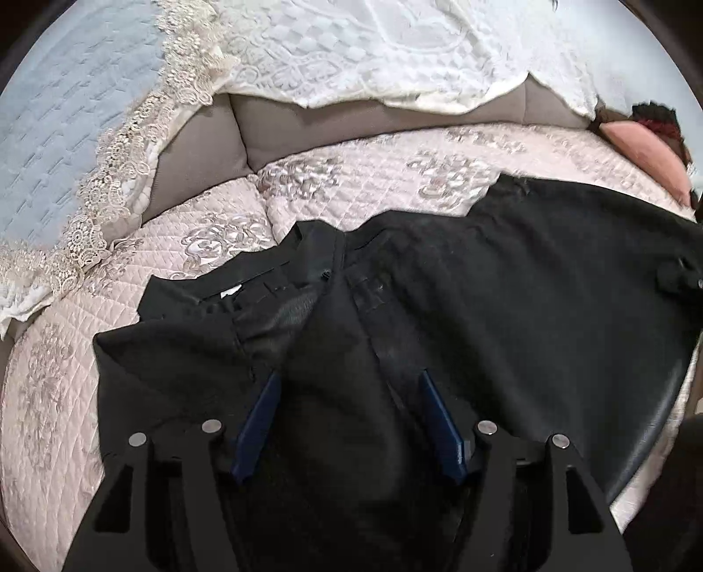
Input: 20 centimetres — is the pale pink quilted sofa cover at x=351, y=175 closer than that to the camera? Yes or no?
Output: No.
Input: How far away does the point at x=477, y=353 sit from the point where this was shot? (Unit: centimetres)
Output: 12.2 centimetres.
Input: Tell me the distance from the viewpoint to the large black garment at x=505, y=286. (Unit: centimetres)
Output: 14.8 centimetres.
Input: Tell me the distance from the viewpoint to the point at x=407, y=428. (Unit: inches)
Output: 3.9 inches.
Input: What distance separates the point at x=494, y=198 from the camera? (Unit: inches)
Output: 7.9 inches.
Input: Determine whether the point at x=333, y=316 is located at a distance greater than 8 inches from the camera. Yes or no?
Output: No.
